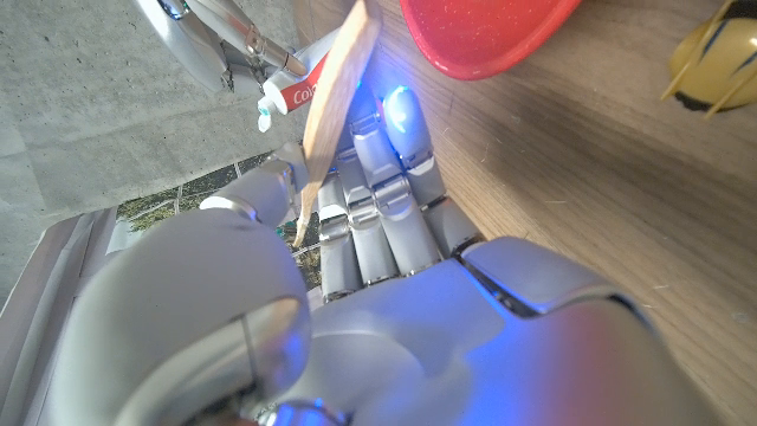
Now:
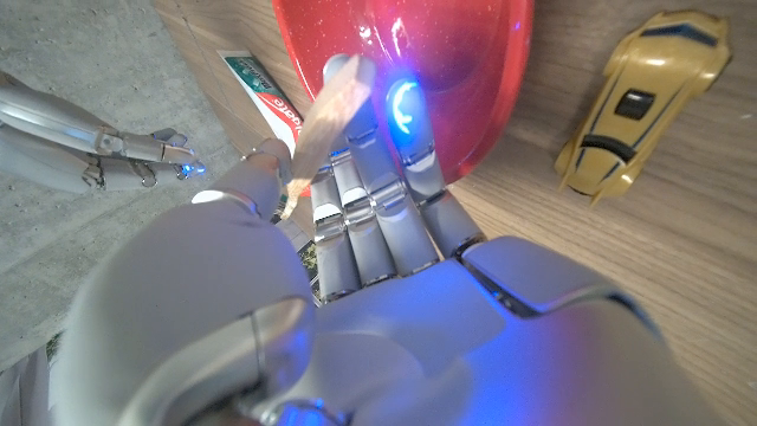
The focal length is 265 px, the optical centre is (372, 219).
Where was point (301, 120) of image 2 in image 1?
hidden
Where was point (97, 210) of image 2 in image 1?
[183, 107]
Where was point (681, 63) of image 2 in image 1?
out of view
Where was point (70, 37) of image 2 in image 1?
out of view
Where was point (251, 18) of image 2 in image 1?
out of view
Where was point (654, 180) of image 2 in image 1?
out of view
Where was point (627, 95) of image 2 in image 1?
out of view
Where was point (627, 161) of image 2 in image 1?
out of view
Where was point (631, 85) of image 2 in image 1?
out of view
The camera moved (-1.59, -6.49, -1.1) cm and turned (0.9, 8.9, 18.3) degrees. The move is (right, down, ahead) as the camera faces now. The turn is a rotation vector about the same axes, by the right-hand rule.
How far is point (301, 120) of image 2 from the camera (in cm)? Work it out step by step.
Same point in image 1: hidden, so can't triangulate
Estimated depth ≈ 36.6 cm
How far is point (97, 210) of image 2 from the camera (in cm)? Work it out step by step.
Same point in image 1: (183, 107)
Lens distortion: small, but non-square pixels can throw off triangulation
Estimated depth ≈ 73.0 cm
